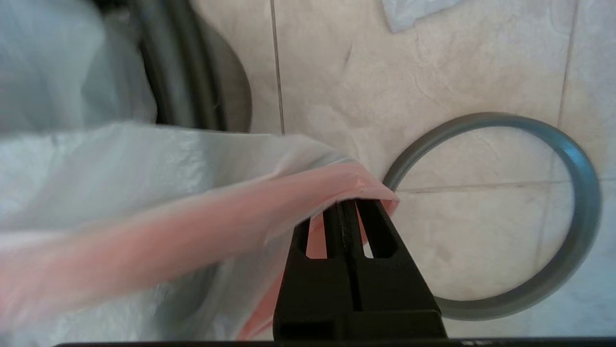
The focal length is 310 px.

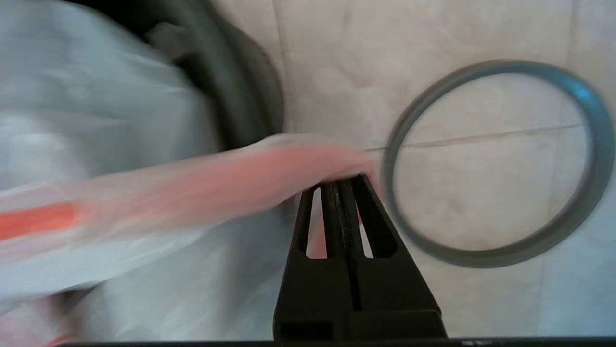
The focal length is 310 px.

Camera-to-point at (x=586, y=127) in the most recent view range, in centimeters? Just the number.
34.1

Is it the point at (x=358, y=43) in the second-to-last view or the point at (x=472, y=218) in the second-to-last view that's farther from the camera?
point at (x=472, y=218) in the second-to-last view

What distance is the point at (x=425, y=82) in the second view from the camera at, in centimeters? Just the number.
33.9

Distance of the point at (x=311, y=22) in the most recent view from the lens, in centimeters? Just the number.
32.8

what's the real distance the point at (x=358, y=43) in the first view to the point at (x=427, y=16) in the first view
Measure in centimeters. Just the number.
6.9

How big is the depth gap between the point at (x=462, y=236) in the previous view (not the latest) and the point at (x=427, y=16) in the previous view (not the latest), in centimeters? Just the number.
6.9

